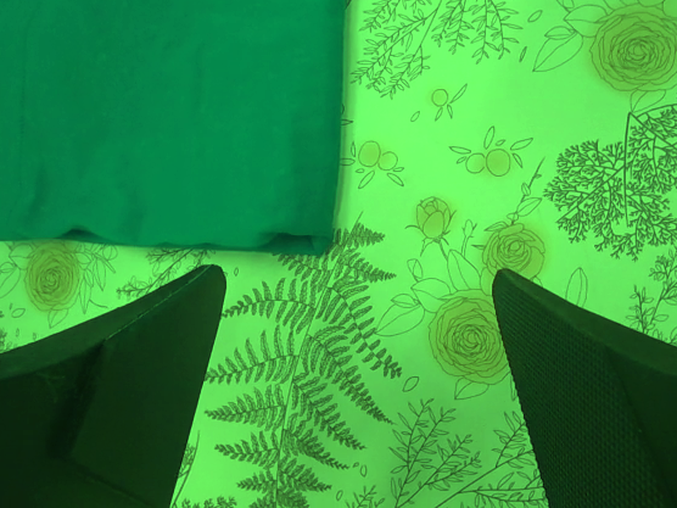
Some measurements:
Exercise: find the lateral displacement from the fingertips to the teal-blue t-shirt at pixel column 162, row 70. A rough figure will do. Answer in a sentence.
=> Measured left/right from the fingertips, the teal-blue t-shirt at pixel column 162, row 70 sits 10 centimetres left.
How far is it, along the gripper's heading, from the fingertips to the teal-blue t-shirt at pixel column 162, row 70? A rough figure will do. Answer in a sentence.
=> The along-axis distance from the fingertips to the teal-blue t-shirt at pixel column 162, row 70 works out to 14 centimetres.
